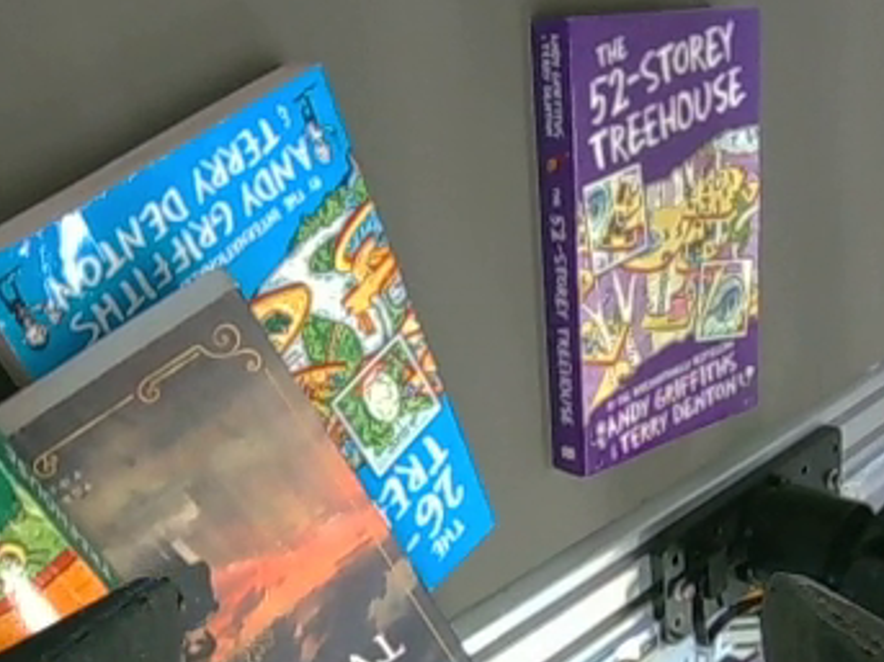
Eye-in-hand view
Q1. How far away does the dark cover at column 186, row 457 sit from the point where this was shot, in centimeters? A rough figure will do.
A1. 28

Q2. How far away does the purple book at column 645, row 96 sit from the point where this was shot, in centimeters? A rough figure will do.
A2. 43

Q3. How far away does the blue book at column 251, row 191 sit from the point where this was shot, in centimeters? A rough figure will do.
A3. 31

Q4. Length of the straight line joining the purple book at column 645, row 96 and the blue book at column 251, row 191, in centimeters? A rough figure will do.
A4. 20

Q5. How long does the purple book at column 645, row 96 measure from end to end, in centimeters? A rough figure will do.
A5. 19

